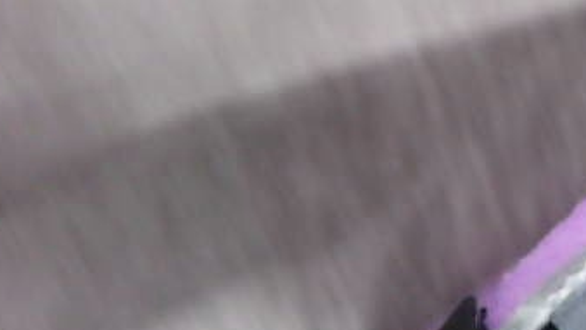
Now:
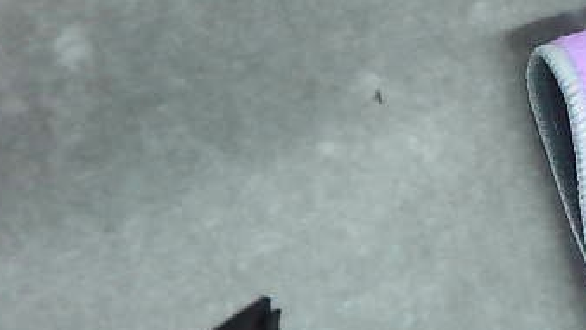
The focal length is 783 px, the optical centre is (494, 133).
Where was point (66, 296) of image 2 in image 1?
out of view
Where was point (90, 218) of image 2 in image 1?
out of view
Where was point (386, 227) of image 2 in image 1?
out of view
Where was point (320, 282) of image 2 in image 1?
out of view
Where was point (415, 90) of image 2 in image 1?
out of view
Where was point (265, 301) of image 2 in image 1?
on the gripper
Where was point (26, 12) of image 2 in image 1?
out of view
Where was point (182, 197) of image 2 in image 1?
out of view
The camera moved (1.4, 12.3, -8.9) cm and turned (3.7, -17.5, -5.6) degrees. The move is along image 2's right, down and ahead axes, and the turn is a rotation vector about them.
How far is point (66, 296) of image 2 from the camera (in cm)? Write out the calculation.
In image 1: out of view, so can't triangulate
Depth ≈ 20.3 cm
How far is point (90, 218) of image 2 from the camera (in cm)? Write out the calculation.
In image 1: out of view, so can't triangulate
Depth ≈ 20.6 cm
